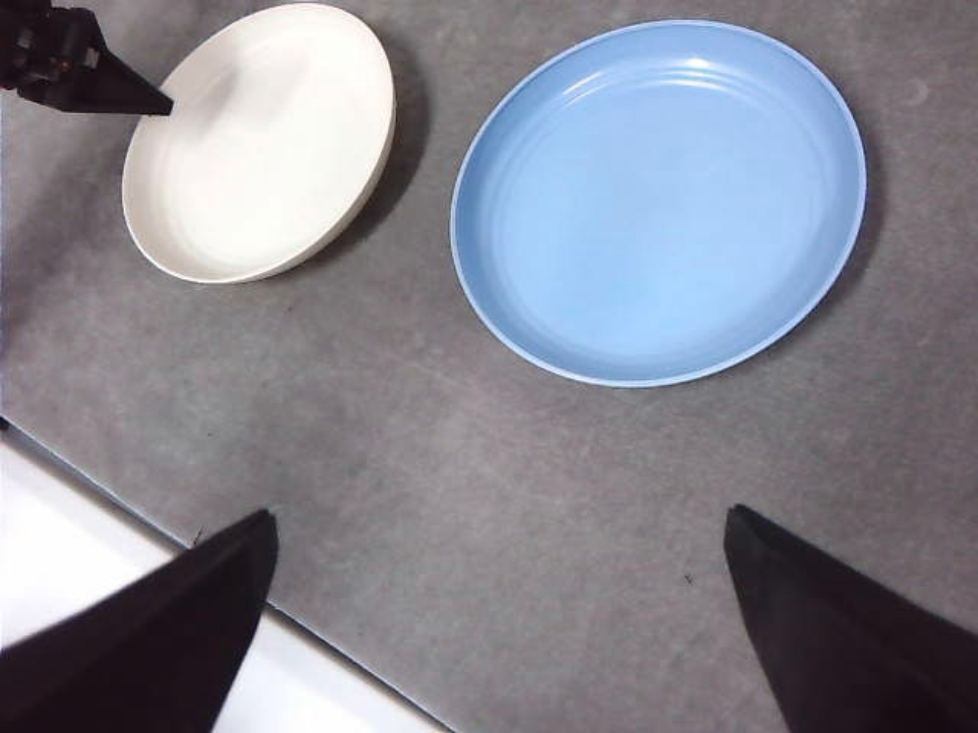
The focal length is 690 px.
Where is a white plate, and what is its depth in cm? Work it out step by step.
Location: (266, 159)
Edges: (148, 258), (373, 34)
Size in the image = √((373 - 148)² + (258 - 34)²) = 317 px
Physical size ≈ 19.9 cm
Depth = focal length · physical size / size in the image = 690 · 19.9 / 317 = 43.3 cm
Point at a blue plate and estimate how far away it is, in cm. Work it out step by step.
Location: (657, 205)
Edges: (457, 270), (859, 136)
Size in the image = √((859 - 457)² + (270 - 136)²) = 424 px
Physical size ≈ 20.0 cm
Depth = focal length · physical size / size in the image = 690 · 20.0 / 424 = 32.5 cm
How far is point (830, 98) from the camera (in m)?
0.325
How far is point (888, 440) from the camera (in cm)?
29.6
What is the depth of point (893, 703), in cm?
7.8
